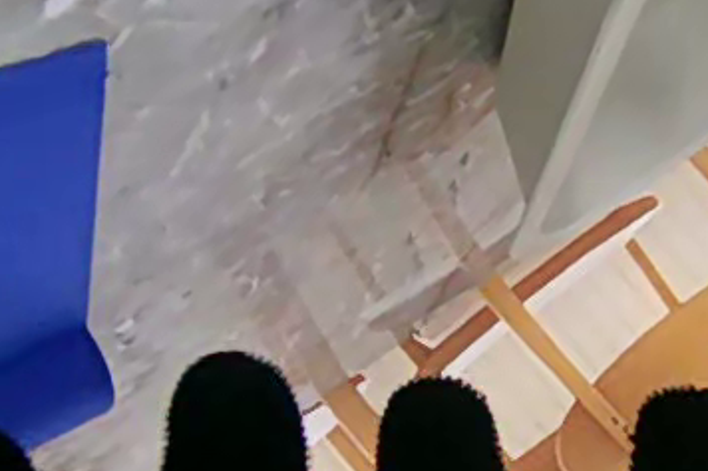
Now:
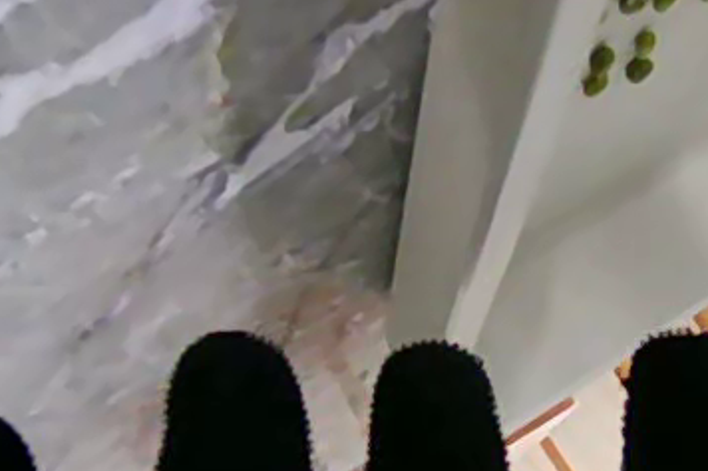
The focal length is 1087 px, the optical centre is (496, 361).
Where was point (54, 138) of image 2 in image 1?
out of view
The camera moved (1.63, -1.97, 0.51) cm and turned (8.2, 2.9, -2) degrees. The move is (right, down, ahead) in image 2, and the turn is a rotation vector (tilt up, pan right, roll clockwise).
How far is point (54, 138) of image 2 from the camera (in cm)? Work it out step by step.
Same point in image 1: out of view, so can't triangulate
Depth by eye ≈ 14.5 cm
